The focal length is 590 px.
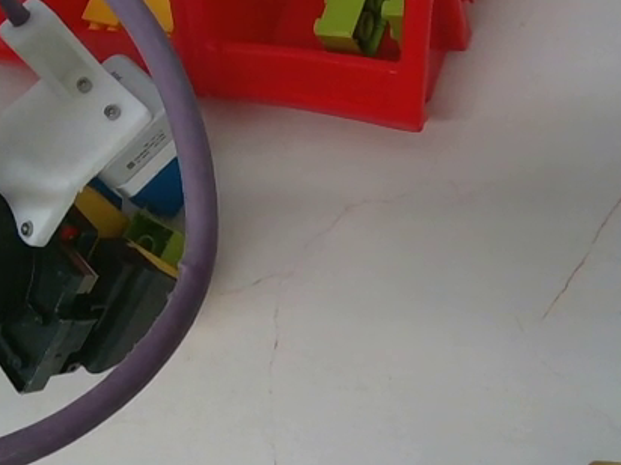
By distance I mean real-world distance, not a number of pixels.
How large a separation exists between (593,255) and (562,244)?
12 mm

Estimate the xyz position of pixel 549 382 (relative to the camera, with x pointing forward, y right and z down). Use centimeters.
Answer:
(23.9, 9.6, 6.1)

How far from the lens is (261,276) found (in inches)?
11.93

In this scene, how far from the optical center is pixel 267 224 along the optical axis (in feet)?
1.02

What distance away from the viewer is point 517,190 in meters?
0.27

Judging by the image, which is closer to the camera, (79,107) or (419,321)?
(79,107)

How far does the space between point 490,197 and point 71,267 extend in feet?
0.59

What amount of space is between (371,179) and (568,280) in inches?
3.97

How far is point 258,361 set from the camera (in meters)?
0.29

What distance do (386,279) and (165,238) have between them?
118mm

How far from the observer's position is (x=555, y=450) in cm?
23.1

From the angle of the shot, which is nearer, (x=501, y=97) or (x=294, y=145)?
(x=501, y=97)

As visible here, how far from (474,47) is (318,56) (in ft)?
0.26

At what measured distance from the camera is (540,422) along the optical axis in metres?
0.24

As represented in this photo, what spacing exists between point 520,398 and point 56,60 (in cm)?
22.2

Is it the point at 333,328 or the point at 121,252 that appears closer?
the point at 121,252

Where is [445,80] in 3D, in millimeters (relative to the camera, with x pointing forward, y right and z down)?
(296, 65, -73)

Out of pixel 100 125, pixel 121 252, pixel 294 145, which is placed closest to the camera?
pixel 100 125

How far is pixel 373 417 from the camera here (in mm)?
261

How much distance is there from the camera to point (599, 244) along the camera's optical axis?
0.25 m

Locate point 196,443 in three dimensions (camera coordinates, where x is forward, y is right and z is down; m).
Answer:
(0.289, -0.058, 0.107)

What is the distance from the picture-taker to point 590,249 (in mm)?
249

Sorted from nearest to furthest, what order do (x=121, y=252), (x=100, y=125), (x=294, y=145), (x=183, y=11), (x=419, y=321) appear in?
(x=100, y=125) → (x=121, y=252) → (x=419, y=321) → (x=183, y=11) → (x=294, y=145)
